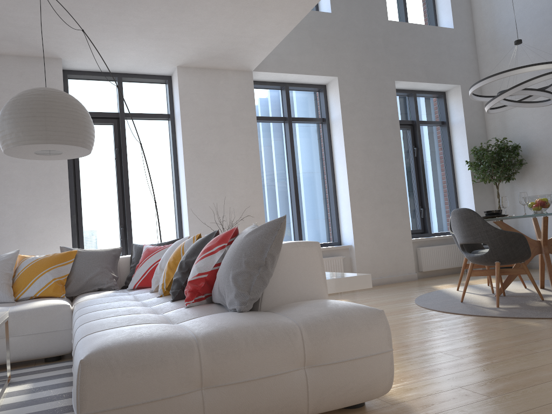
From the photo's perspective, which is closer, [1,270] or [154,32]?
[1,270]

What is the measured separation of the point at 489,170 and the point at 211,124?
4.43 meters

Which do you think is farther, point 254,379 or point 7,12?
point 7,12

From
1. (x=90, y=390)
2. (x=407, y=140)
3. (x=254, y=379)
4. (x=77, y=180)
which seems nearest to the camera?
(x=90, y=390)

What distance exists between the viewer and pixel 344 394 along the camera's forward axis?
192 cm

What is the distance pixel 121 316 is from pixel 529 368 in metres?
2.03

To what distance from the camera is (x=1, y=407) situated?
2.44 metres

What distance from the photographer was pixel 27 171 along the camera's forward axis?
5142 mm

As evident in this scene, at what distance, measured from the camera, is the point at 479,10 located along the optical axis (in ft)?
25.8

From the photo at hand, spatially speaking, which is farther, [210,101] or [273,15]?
[210,101]

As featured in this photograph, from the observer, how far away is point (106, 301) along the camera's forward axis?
3.29 meters

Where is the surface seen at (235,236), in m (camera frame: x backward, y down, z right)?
(-2.53, 0.16, -0.21)

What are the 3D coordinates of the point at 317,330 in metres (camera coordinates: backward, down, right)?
(-1.90, 0.49, 0.16)

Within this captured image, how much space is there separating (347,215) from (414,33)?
124 inches

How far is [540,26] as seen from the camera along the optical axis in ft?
22.6

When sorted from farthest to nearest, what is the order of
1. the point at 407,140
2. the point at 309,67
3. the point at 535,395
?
the point at 407,140 > the point at 309,67 > the point at 535,395

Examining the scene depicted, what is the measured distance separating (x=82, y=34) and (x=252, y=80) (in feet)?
7.18

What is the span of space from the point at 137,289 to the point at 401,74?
520 cm

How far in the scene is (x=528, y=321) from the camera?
3491 millimetres

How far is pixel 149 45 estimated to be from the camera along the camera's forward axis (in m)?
5.25

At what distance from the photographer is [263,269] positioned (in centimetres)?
220

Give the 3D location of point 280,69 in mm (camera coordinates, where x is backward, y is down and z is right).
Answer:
(-6476, -1859, 62)

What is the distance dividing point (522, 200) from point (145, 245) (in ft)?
11.5
